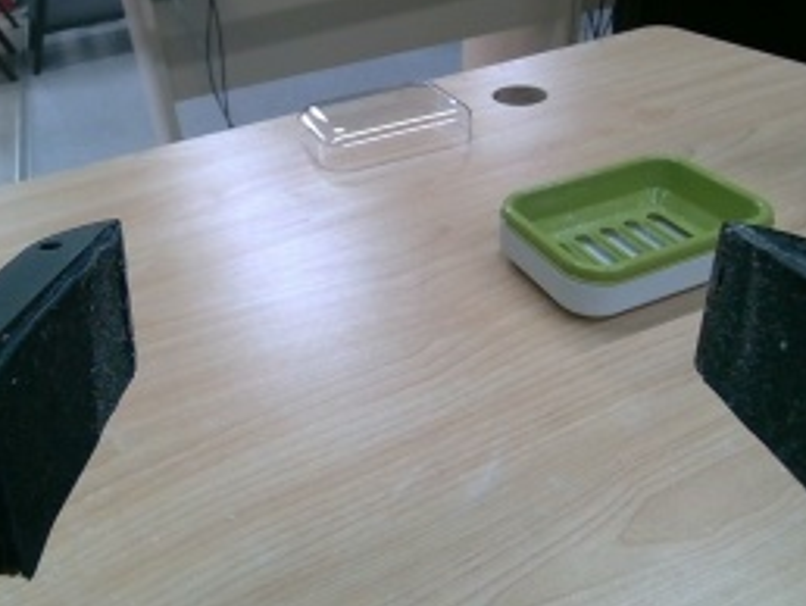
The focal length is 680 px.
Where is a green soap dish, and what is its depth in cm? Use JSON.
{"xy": [610, 232], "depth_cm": 40.2}
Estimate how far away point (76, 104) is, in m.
2.506
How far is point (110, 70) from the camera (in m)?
2.812
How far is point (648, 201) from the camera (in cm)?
42.4
